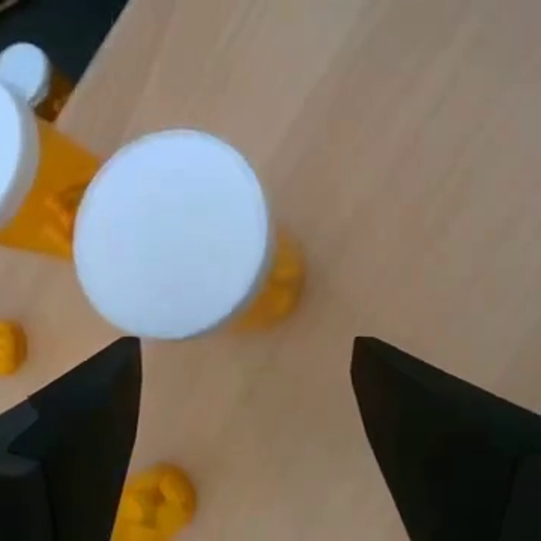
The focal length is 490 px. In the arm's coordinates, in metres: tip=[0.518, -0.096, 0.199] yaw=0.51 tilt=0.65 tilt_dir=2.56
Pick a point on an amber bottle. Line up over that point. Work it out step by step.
Amber bottle: at (173, 232)
Spot straight below the gripper: (293, 365)
Offset right in the image ≈ -0.011 m
Offset up in the image ≈ 0.026 m
Image right, in the arm's axes = (cos(yaw), sin(yaw)) = (cos(0.51), sin(0.51)) = (0.873, 0.488)
Image up, in the arm's axes = (-sin(yaw), cos(yaw)) = (-0.488, 0.873)
Move = offset right · image right + offset up · image up = -0.011 · (0.873, 0.488) + 0.026 · (-0.488, 0.873) = (-0.022, 0.017) m
New position = tip + move = (0.518, -0.096) + (-0.022, 0.017) = (0.496, -0.079) m
Length of the move = √((-0.022)² + 0.017²) = 0.028 m
Already lined up (within 0.02 m)? 0.028 ≥ 0.02, so no
